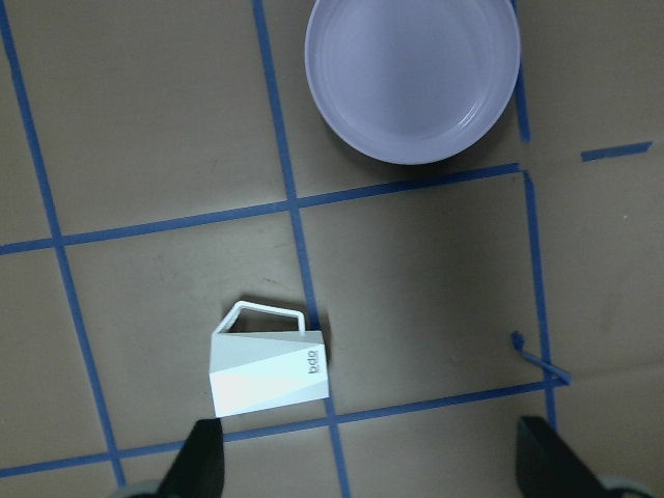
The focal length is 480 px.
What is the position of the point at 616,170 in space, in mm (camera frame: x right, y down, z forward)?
(287, -80, 491)

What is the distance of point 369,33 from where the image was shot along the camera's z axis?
45.8 cm

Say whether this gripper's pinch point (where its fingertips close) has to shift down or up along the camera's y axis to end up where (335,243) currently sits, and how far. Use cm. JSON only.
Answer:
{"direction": "up", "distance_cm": 6.4}

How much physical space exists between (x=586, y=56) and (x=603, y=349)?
30.7 cm

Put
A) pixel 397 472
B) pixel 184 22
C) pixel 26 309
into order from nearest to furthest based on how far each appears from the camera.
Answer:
pixel 184 22 < pixel 26 309 < pixel 397 472

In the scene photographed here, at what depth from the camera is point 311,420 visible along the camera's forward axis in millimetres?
526

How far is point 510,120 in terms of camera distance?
0.480 metres

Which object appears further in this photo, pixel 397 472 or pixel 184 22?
pixel 397 472

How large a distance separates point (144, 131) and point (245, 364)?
0.809ft

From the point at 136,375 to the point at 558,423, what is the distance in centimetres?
46.7

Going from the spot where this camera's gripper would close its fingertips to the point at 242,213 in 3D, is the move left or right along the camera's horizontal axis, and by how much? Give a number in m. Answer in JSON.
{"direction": "left", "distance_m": 0.107}

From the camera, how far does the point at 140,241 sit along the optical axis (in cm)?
48.7

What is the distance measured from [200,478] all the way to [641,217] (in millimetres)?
526

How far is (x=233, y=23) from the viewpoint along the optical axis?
456mm

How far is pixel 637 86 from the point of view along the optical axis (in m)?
0.478

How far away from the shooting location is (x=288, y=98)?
46.9cm

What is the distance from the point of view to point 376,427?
0.530 metres

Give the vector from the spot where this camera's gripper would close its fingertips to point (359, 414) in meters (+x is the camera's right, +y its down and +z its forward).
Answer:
(0.013, 0.124, 0.366)

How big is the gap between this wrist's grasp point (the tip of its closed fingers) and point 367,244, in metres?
0.341

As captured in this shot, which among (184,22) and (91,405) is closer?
(184,22)

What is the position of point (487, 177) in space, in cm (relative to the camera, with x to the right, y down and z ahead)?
(15.3, -7.1, 48.8)

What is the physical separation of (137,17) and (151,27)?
16mm

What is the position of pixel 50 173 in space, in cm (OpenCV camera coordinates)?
(-28.3, -7.4, 47.4)

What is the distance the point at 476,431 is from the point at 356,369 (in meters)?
0.154

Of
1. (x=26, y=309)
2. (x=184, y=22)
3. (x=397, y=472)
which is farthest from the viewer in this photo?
(x=397, y=472)

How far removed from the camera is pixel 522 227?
0.498 metres
